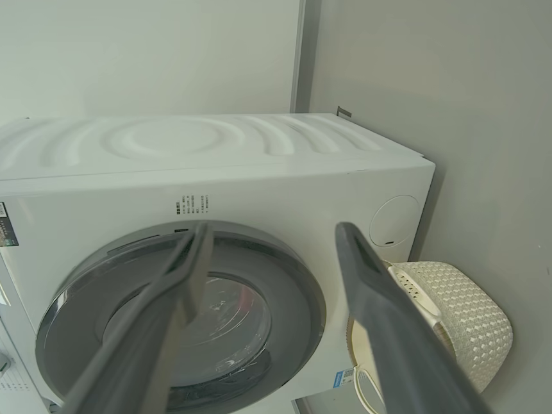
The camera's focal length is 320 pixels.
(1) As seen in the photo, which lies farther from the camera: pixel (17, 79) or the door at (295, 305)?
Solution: pixel (17, 79)
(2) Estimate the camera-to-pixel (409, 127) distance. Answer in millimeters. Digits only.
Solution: 632
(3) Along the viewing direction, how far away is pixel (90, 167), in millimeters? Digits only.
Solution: 404
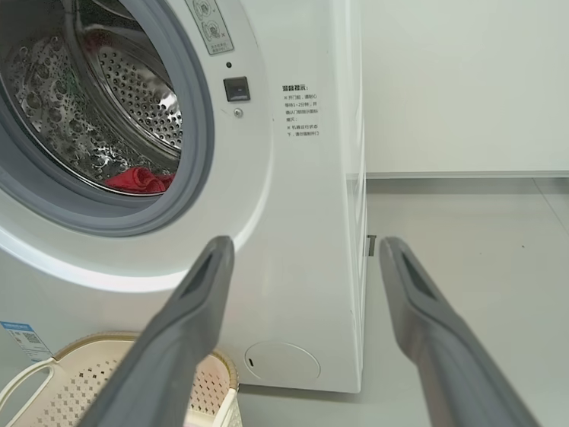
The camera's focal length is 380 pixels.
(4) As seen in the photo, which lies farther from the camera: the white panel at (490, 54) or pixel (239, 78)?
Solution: white panel at (490, 54)
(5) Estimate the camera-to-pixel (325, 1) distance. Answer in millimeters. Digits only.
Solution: 256
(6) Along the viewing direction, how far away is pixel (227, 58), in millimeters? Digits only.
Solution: 307
